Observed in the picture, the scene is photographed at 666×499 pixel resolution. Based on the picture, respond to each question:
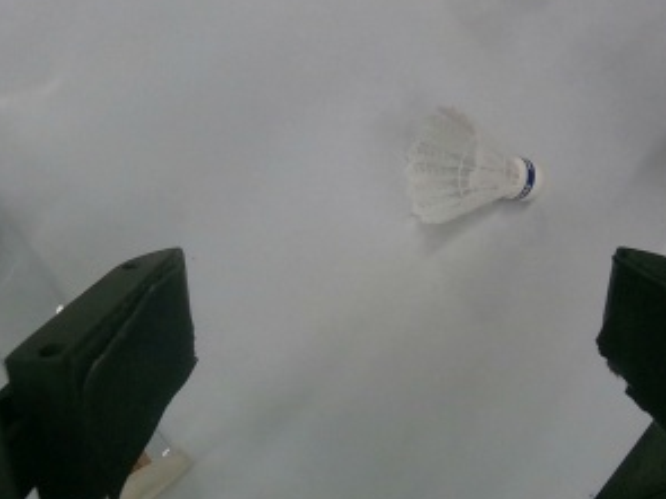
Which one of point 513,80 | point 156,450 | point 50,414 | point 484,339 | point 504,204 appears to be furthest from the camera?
point 513,80

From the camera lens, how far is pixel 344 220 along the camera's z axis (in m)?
0.28

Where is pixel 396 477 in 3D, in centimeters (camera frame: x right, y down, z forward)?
(3.3, 11.8, 25.4)

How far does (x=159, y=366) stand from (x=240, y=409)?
17.6 cm

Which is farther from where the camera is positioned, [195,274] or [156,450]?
[195,274]

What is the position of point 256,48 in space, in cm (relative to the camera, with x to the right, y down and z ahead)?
(-4.6, -12.1, 29.4)

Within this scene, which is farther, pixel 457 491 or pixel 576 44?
pixel 576 44

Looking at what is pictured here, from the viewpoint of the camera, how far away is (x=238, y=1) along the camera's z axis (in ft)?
0.98

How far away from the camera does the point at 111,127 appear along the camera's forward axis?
266 millimetres

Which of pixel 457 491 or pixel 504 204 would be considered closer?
pixel 457 491

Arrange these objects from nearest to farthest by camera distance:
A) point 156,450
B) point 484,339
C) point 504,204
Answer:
1. point 156,450
2. point 484,339
3. point 504,204

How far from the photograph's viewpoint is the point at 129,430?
0.239 feet

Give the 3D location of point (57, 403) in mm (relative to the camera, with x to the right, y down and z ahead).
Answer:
(-34, 19, 61)

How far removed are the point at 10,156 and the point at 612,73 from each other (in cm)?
38.8

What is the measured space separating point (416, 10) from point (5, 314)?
0.30 m

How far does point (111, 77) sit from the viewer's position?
0.893ft

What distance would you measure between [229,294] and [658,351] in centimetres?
20.9

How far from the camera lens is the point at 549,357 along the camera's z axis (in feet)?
0.94

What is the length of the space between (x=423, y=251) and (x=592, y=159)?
0.14 meters

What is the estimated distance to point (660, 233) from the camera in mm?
322

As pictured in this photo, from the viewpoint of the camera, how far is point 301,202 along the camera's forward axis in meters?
0.28

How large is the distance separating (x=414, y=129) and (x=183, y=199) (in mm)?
144

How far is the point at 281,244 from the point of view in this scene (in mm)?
270
